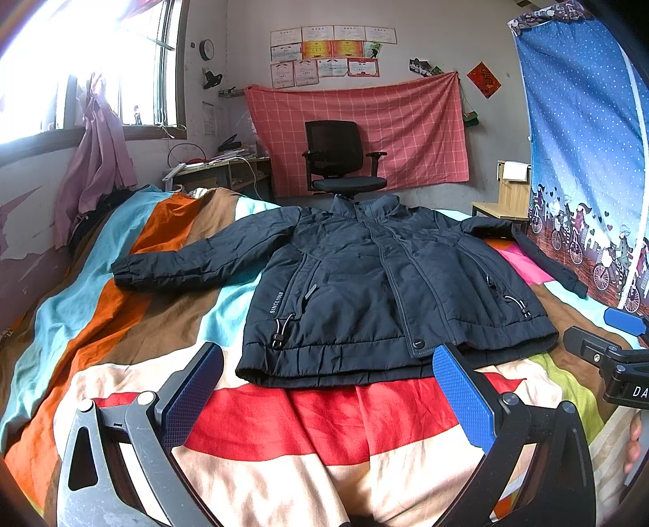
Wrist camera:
Find the distance between the black office chair near 340,161 and the desk near 227,170. Answer in a sentence. Answer: A straight line from the black office chair near 340,161 to the desk near 227,170 would be 1.02m long.
Distance of the desk near 227,170 from the lens? Answer in a sentence. Answer: The camera sees the desk near 227,170 at a depth of 1.04m.
How far would I have to move to get from the point at 418,152 to the point at 510,172 in a straight line? Answer in a sentence. Answer: In the real scene, the point at 418,152 and the point at 510,172 are separated by 0.89m, point to point.
which of the black office chair near 340,161 and the point at 198,214 does the camera see from farther away
Answer in a sentence. Answer: From the camera's viewpoint, the farther of the black office chair near 340,161 and the point at 198,214 is the black office chair near 340,161.
Taking the point at 510,172 as the reference, how far behind it is the point at 418,152 in depth? Answer in a sentence. Answer: Relative to the camera, the point at 418,152 is deeper than the point at 510,172 by 0.71m.
How far away does the point at 465,130 sit from the point where this was shot? Answer in a sentence. Answer: The camera sees the point at 465,130 at a depth of 1.74m.
Let me know the depth of the point at 211,448. Answer in a sentence. Answer: Along the camera's viewing axis, the point at 211,448 is 0.16m out.
